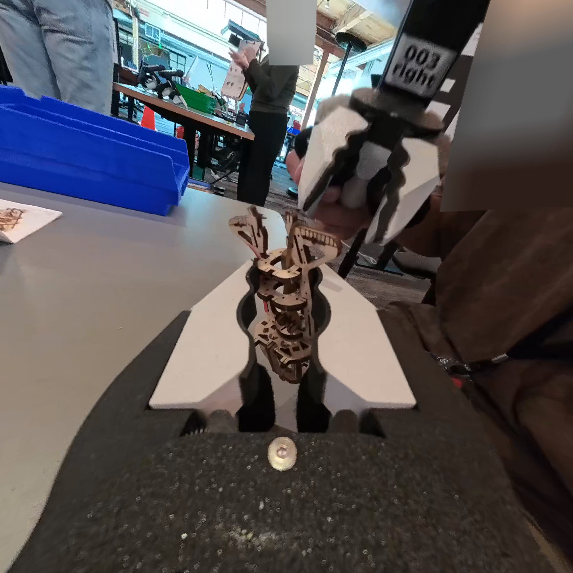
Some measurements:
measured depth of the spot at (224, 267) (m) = 0.357
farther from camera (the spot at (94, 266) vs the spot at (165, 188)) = spot at (165, 188)
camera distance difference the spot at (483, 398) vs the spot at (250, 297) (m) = 0.166
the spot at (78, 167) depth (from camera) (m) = 0.356
